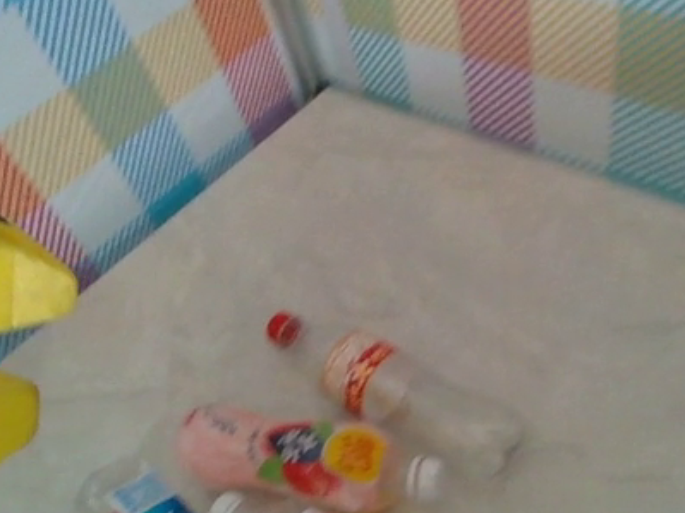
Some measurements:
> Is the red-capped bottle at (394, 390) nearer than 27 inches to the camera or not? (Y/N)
Y
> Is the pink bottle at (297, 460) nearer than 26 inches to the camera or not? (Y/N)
Y
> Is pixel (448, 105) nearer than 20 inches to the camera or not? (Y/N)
N
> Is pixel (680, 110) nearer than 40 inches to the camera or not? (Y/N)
Y
